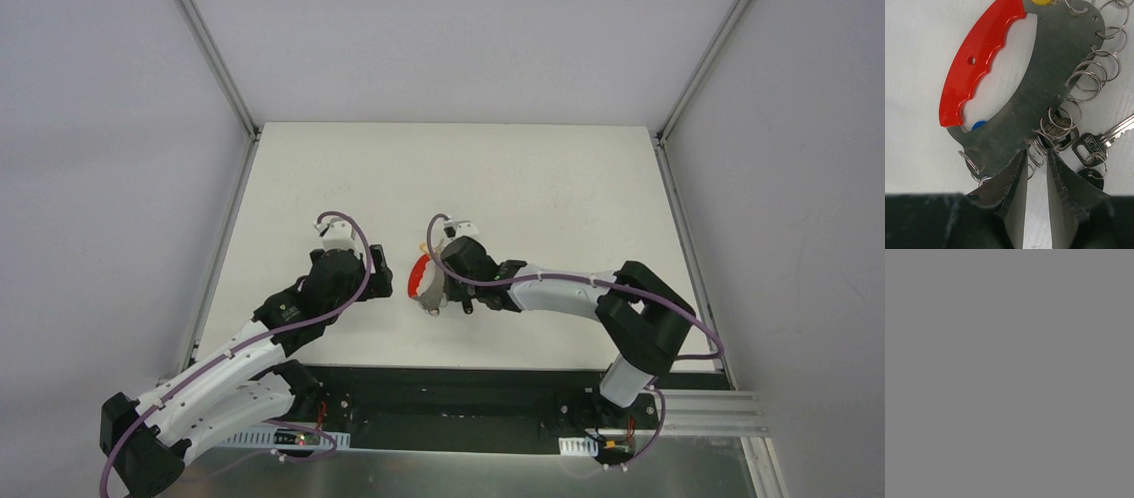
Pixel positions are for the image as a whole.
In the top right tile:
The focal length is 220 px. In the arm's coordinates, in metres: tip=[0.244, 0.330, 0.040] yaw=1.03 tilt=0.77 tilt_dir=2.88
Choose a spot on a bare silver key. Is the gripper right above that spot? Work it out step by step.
Bare silver key: at (1109, 136)
Spot straight below the gripper: (1044, 146)
Error right in the picture ≈ 0.047 m
Error up in the picture ≈ 0.009 m
Picture right, in the arm's axes = (cos(yaw), sin(yaw)) = (cos(1.03), sin(1.03)) = (0.515, 0.857)
Picture up, in the arm's axes = (-sin(yaw), cos(yaw)) = (-0.857, 0.515)
Move = error right · picture right + error up · picture up = 0.047 · (0.515, 0.857) + 0.009 · (-0.857, 0.515) = (0.016, 0.045) m
Goal = tip + move = (0.244, 0.330) + (0.016, 0.045) = (0.260, 0.375) m
Length of the move = √(0.016² + 0.045²) = 0.048 m
Lined up (within 0.02 m)? 0.048 ≥ 0.02, so no
